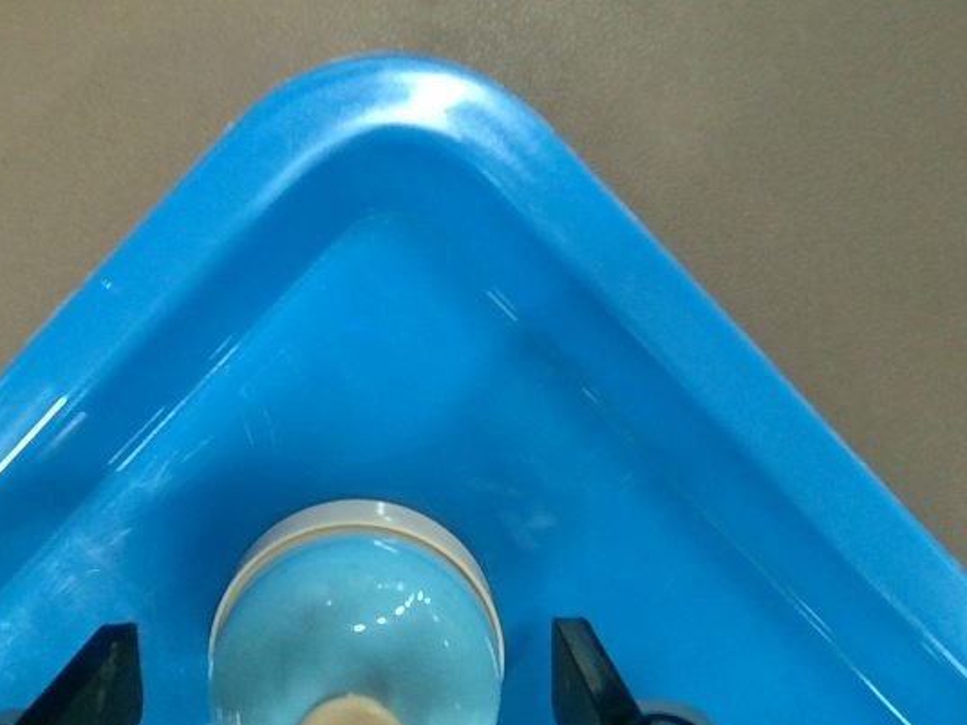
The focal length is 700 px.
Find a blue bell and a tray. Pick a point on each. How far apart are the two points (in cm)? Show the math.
Blue bell: pixel (355, 673), depth ≈ 11.9 cm
Tray: pixel (407, 112), depth ≈ 11.6 cm
Gap in the image plane ≈ 9.5 cm
Depth gap = 11.9 - 11.6 = 0.3 cm
Straight-line distance = sqrt(gap in the image plane^2 + depth gap^2) = sqrt(9.5^2 + 0.3^2) = 9.5 cm
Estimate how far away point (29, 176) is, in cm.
14.9
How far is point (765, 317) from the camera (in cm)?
15.5
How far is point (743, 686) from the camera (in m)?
0.160
